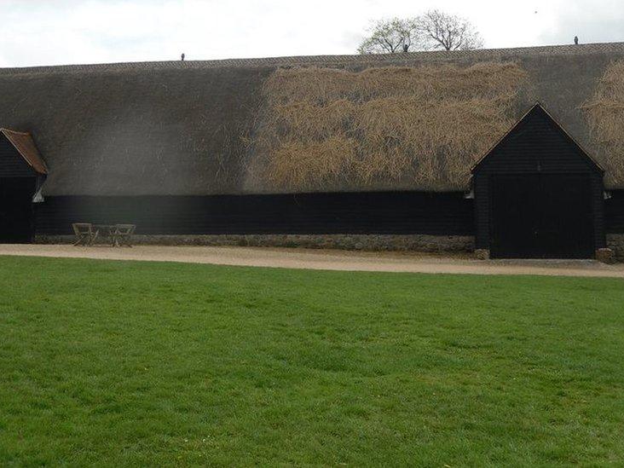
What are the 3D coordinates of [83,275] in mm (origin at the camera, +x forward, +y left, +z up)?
(13630, 5021, -917)

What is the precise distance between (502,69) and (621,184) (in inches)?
311

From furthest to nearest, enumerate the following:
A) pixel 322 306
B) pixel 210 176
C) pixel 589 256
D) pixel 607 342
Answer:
pixel 210 176 → pixel 589 256 → pixel 322 306 → pixel 607 342

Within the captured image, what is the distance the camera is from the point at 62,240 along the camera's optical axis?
25.2 metres

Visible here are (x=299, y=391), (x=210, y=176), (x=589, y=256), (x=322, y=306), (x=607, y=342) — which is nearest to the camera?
(x=299, y=391)

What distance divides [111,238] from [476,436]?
20.3 meters

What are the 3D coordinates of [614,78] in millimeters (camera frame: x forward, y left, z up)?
(24812, -12471, 6440)

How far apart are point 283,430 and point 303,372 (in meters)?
1.70

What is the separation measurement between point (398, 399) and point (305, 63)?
80.4ft

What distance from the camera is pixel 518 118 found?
2409 centimetres

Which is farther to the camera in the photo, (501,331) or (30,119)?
(30,119)

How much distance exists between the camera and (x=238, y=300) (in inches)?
444

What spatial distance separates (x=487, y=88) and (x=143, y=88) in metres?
15.7

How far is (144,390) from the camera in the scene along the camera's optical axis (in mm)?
6542

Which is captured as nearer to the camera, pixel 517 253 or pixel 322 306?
pixel 322 306

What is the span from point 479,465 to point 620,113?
2198 centimetres

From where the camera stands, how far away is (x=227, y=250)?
22267 mm

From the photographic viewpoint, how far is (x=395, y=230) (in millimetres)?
23135

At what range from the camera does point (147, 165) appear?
25.0 meters

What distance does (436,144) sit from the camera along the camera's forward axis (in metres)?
23.3

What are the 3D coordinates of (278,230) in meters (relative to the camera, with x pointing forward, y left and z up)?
(24.06, 1.31, 0.13)

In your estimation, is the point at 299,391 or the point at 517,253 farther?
the point at 517,253

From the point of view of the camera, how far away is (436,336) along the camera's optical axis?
9.08 meters
